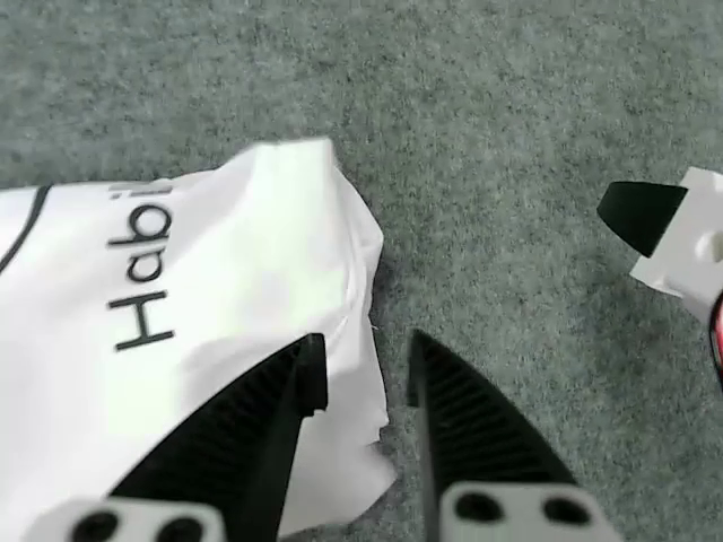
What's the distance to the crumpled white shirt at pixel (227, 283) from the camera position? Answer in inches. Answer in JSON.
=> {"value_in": 7.5}
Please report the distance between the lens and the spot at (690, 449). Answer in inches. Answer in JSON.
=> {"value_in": 10.6}
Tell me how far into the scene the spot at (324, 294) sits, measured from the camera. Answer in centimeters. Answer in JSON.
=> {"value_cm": 19.6}
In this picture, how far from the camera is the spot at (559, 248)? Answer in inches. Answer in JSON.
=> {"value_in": 10.3}
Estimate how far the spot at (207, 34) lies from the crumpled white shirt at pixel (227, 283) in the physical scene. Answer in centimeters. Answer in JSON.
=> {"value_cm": 11.2}
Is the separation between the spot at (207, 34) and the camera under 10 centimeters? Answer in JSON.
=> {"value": false}
